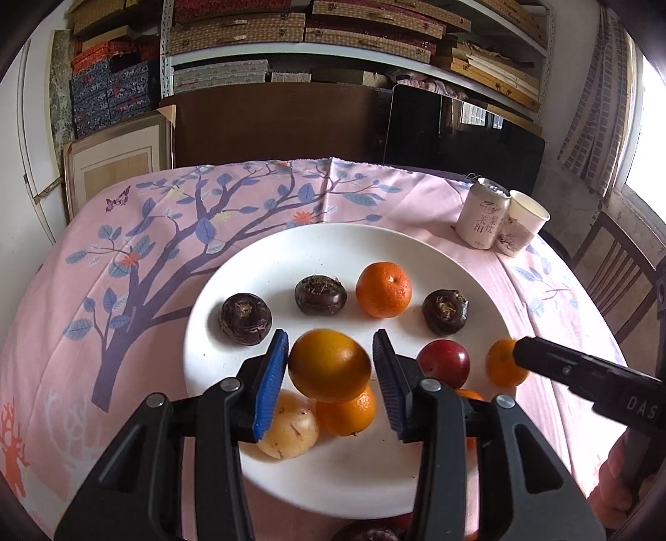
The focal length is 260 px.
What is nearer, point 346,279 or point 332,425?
point 332,425

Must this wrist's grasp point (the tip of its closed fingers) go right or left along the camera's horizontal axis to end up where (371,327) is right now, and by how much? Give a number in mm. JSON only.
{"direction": "right", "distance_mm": 35}

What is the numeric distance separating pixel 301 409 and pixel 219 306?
0.105 metres

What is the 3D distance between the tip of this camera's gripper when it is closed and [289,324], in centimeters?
8.0

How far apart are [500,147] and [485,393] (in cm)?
128.4

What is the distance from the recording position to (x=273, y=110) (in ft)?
2.712

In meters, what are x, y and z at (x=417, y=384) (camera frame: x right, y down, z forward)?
(0.030, 0.038, 0.078)

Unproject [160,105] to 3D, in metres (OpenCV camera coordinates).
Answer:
(-0.682, -0.681, 0.696)

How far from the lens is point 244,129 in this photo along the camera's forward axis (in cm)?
85.0

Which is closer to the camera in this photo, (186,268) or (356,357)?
(356,357)

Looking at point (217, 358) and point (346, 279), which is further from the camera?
point (346, 279)

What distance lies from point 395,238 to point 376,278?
84mm

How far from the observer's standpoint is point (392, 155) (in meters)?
0.947

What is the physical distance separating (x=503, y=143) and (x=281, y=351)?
1.373 metres

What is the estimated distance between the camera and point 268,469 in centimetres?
10.6

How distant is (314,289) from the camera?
0.202 meters

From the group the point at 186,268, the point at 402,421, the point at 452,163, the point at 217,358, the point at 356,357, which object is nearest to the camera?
the point at 402,421

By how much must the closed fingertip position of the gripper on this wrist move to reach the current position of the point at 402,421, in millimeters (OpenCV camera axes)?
(22, 10, -64)

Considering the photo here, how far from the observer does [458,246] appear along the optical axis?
1.055 feet

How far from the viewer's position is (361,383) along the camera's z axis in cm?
10.9

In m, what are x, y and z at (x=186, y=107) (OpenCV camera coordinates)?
(-0.565, -0.656, 0.737)

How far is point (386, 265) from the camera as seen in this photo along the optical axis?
203 mm

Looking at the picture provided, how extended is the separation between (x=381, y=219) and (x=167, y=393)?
31.6 centimetres

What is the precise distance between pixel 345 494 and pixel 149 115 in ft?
3.859

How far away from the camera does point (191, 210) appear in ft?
1.030

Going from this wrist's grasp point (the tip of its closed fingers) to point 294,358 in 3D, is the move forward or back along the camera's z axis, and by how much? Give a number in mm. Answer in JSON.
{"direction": "back", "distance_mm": 22}

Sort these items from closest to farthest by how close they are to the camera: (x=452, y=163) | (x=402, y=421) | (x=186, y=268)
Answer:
(x=402, y=421), (x=186, y=268), (x=452, y=163)
